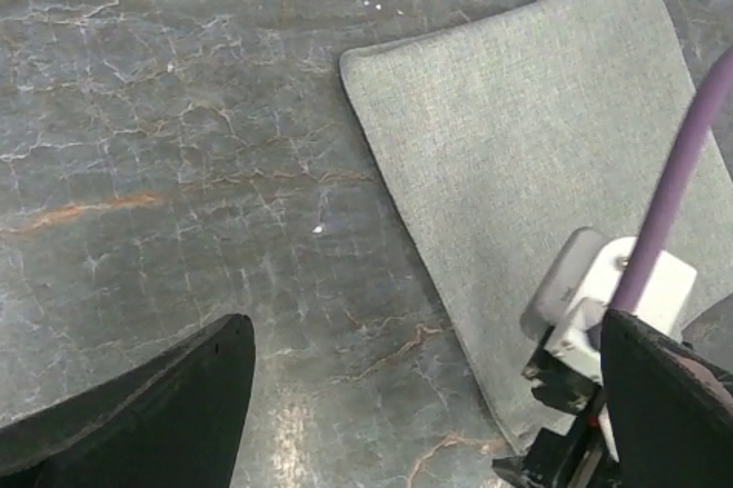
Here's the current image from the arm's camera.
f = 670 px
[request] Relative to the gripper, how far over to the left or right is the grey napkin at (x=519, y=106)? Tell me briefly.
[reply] Just about 5.8 cm right.
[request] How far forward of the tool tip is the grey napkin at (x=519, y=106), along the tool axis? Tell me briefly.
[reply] 25.3 cm forward.
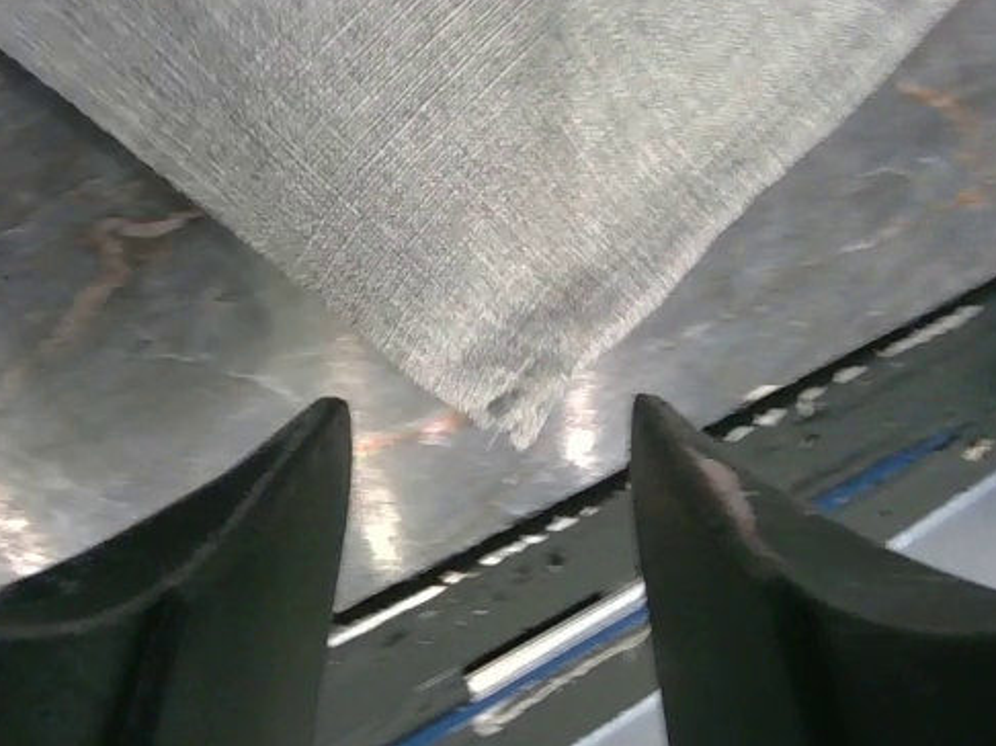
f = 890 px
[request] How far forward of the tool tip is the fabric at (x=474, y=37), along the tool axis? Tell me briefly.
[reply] 5.0 cm forward.
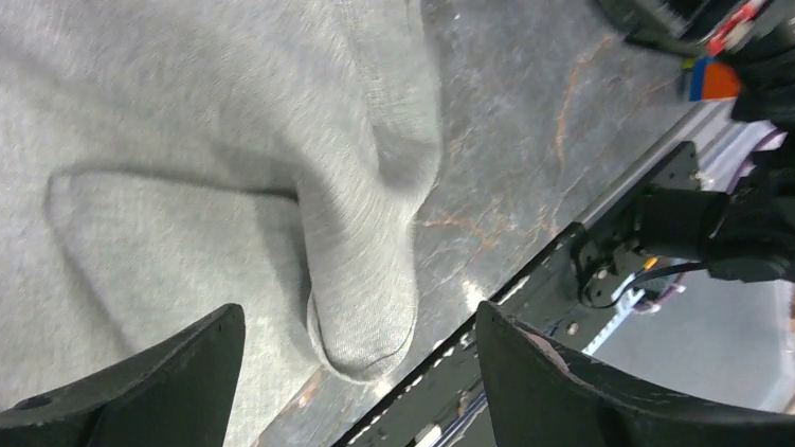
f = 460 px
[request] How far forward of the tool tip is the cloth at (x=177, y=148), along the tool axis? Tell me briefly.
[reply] 10.6 cm forward.
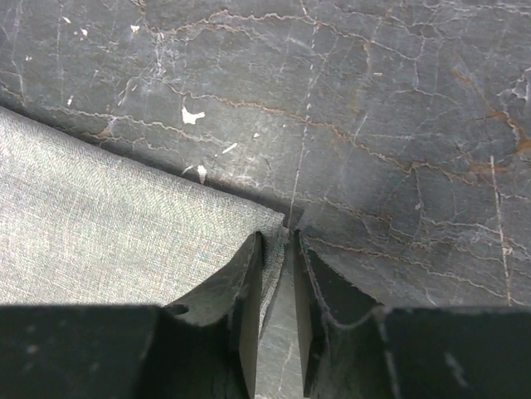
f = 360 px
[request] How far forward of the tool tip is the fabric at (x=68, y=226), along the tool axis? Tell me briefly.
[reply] 1.8 cm forward.
